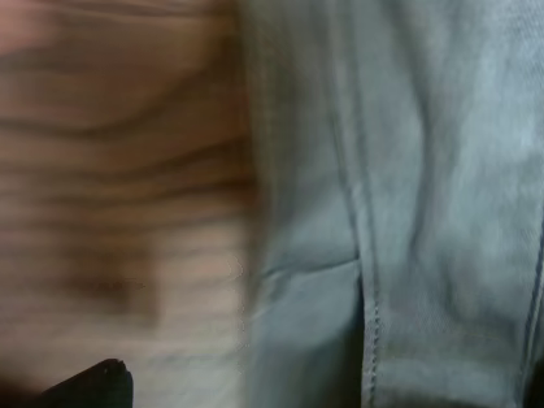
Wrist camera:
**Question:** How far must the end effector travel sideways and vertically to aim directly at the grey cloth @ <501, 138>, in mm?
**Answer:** 43 mm to the right, then 48 mm up

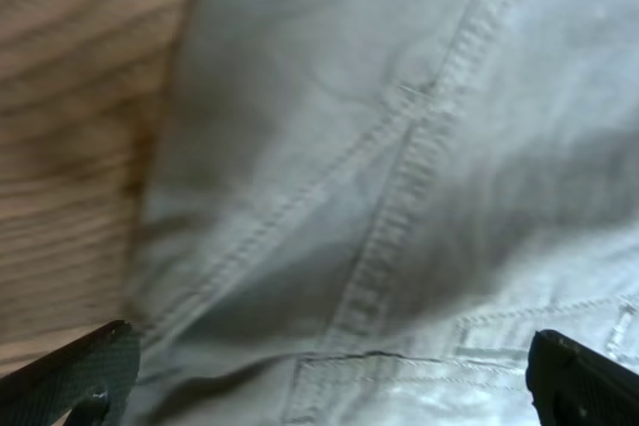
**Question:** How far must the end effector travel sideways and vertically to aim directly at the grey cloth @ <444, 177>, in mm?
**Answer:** 39 mm to the right, then 16 mm up

